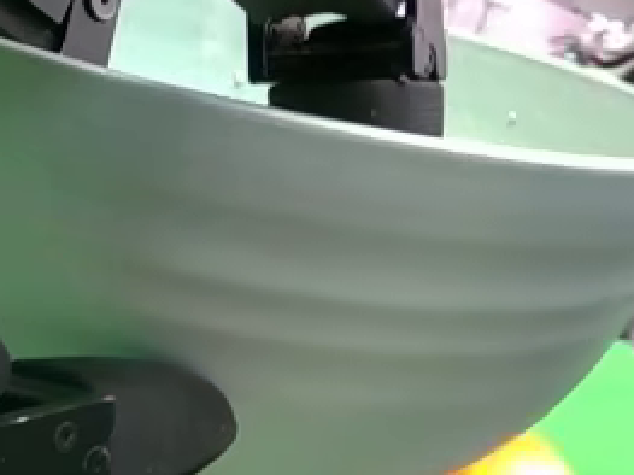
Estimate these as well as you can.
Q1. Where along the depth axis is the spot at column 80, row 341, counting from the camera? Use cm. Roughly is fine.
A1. roughly 11 cm

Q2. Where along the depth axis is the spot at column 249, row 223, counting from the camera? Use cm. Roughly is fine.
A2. roughly 10 cm

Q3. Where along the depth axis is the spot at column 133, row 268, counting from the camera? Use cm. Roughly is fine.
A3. roughly 10 cm

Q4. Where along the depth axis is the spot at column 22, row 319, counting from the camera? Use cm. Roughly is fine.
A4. roughly 11 cm

